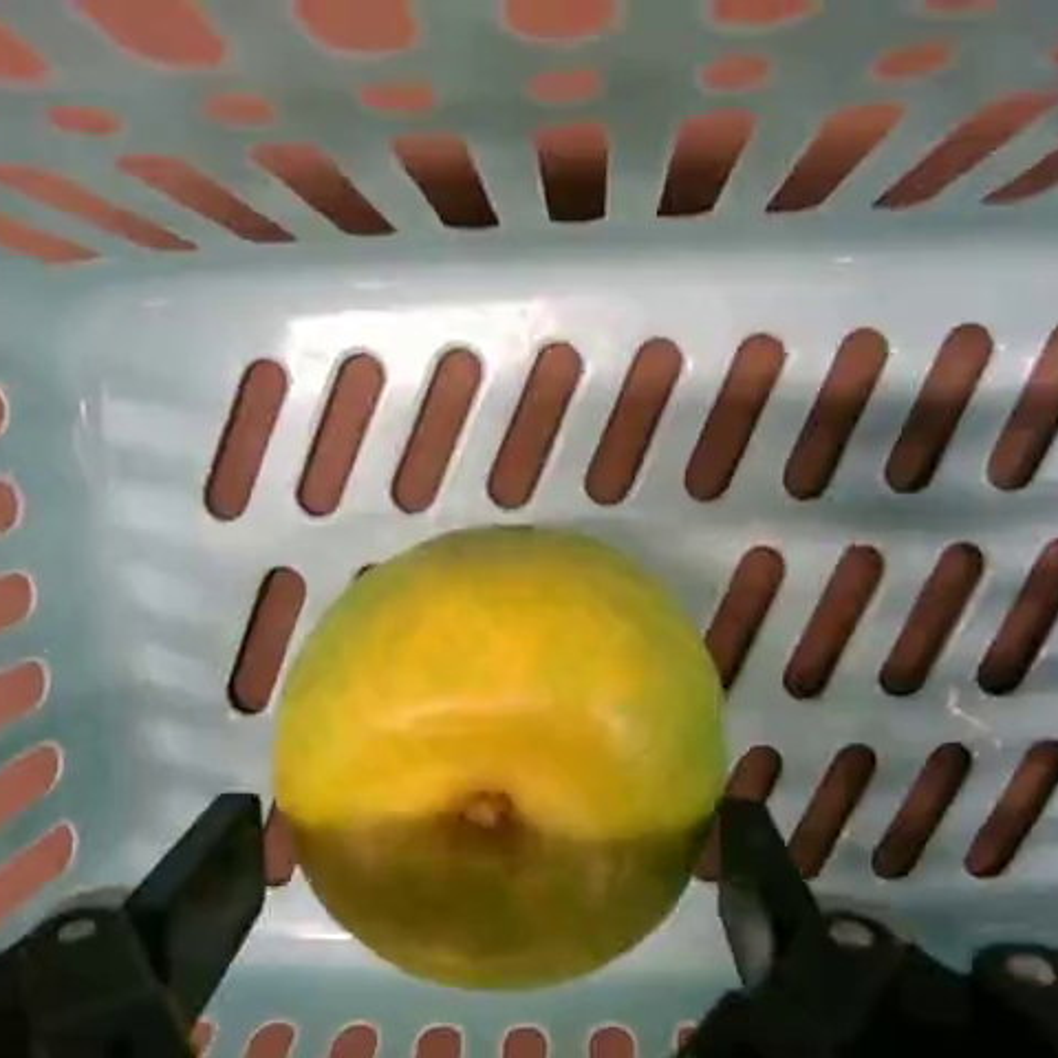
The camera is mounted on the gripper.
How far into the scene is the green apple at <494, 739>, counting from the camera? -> 12.5 centimetres
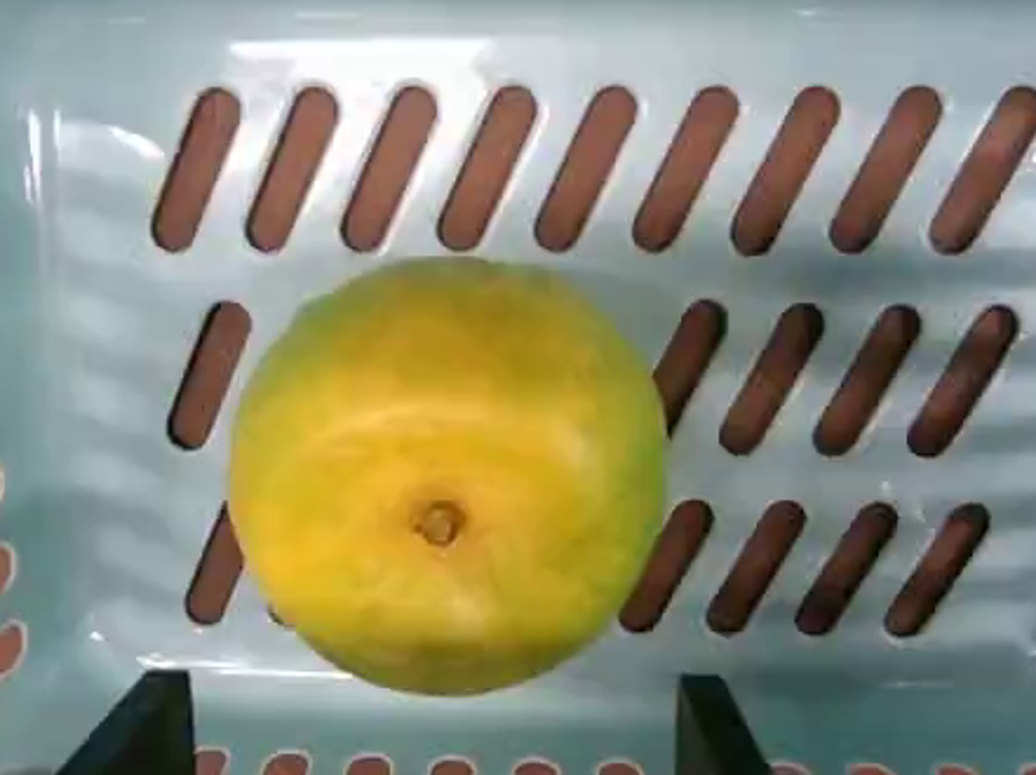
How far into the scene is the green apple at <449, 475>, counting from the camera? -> 14.6 centimetres
